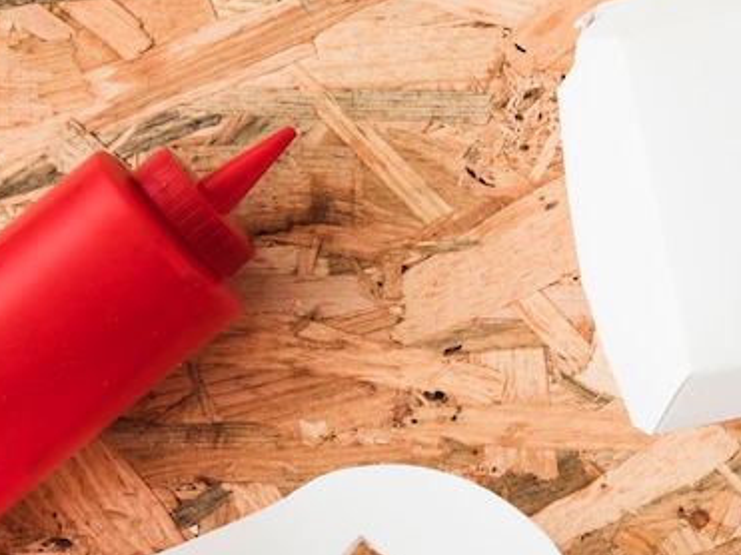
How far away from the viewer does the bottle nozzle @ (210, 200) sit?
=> ~49.2 centimeters.
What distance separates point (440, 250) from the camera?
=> ~52.5 centimeters.
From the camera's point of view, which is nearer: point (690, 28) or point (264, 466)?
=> Point (690, 28).
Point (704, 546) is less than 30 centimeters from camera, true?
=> No.
